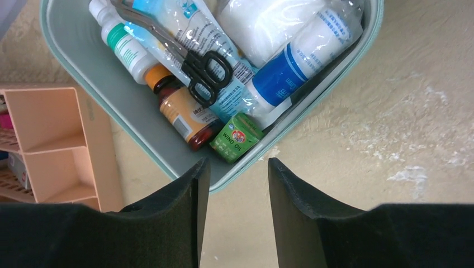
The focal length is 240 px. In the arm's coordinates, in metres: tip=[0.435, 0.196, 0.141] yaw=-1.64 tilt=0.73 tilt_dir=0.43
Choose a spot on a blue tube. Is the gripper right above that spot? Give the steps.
Blue tube: at (285, 75)
Spot straight below the gripper: (262, 142)
Offset right in the picture ≈ 0.015 m
Offset up in the picture ≈ 0.051 m
Picture right, in the arm's axes = (cos(yaw), sin(yaw)) = (cos(-1.64), sin(-1.64)) = (-0.069, -0.998)
Picture up, in the arm's axes = (-sin(yaw), cos(yaw)) = (0.998, -0.069)
Move = offset right × picture right + offset up × picture up = 0.015 × (-0.069, -0.998) + 0.051 × (0.998, -0.069) = (0.050, -0.018) m
New position = tip + move = (0.435, 0.196) + (0.050, -0.018) = (0.485, 0.178) m
Distance to move = √(0.050² + (-0.018)²) = 0.053 m
Lined up (within 0.02 m)? 0.053 ≥ 0.02, so no
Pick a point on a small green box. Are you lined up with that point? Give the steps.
Small green box: at (237, 137)
Spot straight below the gripper: (262, 142)
Offset right in the picture ≈ -0.039 m
Offset up in the picture ≈ -0.009 m (as if seen from straight overhead; perspective puts the point's pixel above the landing spot)
Picture right, in the arm's axes = (cos(yaw), sin(yaw)) = (cos(-1.64), sin(-1.64)) = (-0.069, -0.998)
Picture up, in the arm's axes = (-sin(yaw), cos(yaw)) = (0.998, -0.069)
Move = offset right × picture right + offset up × picture up = -0.039 × (-0.069, -0.998) + (-0.009) × (0.998, -0.069) = (-0.006, 0.040) m
New position = tip + move = (0.435, 0.196) + (-0.006, 0.040) = (0.429, 0.236) m
Distance to move = √((-0.006)² + 0.040²) = 0.040 m
Lined up (within 0.02 m)? 0.040 ≥ 0.02, so no
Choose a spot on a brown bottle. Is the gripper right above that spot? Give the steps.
Brown bottle: at (181, 114)
Spot straight below the gripper: (262, 142)
Offset right in the picture ≈ -0.097 m
Offset up in the picture ≈ 0.011 m
Picture right, in the arm's axes = (cos(yaw), sin(yaw)) = (cos(-1.64), sin(-1.64)) = (-0.069, -0.998)
Picture up, in the arm's axes = (-sin(yaw), cos(yaw)) = (0.998, -0.069)
Move = offset right × picture right + offset up × picture up = -0.097 × (-0.069, -0.998) + 0.011 × (0.998, -0.069) = (0.018, 0.096) m
New position = tip + move = (0.435, 0.196) + (0.018, 0.096) = (0.453, 0.292) m
Distance to move = √(0.018² + 0.096²) = 0.098 m
Lined up (within 0.02 m)? 0.098 ≥ 0.02, so no
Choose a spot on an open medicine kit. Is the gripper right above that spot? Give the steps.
Open medicine kit: at (73, 50)
Spot straight below the gripper: (262, 142)
Offset right in the picture ≈ -0.213 m
Offset up in the picture ≈ 0.076 m
Picture right, in the arm's axes = (cos(yaw), sin(yaw)) = (cos(-1.64), sin(-1.64)) = (-0.069, -0.998)
Picture up, in the arm's axes = (-sin(yaw), cos(yaw)) = (0.998, -0.069)
Move = offset right × picture right + offset up × picture up = -0.213 × (-0.069, -0.998) + 0.076 × (0.998, -0.069) = (0.091, 0.207) m
New position = tip + move = (0.435, 0.196) + (0.091, 0.207) = (0.526, 0.403) m
Distance to move = √(0.091² + 0.207²) = 0.226 m
Lined up (within 0.02 m)? 0.226 ≥ 0.02, so no
